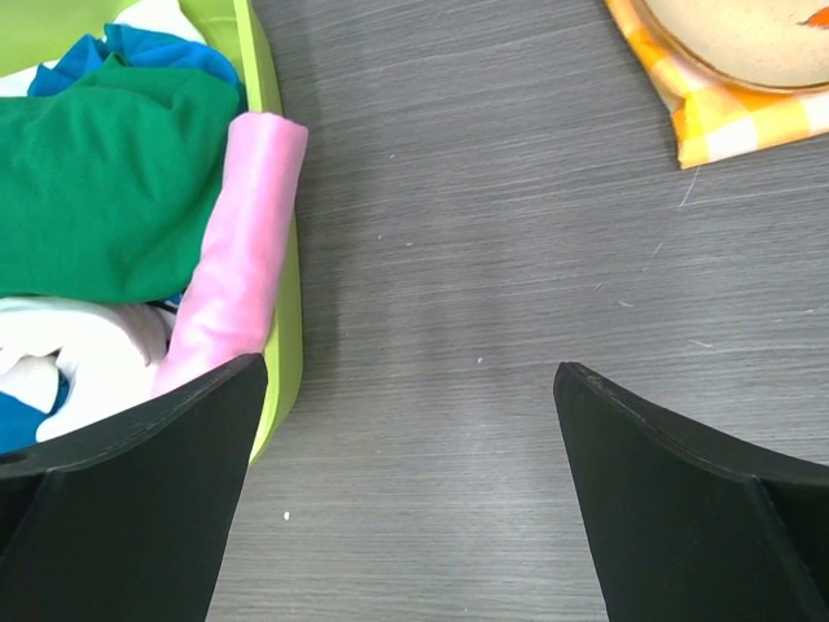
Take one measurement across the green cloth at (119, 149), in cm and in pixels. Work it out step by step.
True size ≈ 14.4 cm
Opposite edges: (119, 58), (119, 301)
Apparent size = 301 - 58 = 243 px
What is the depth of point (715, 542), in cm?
7.0
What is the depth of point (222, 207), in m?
0.247
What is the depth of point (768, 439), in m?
0.285
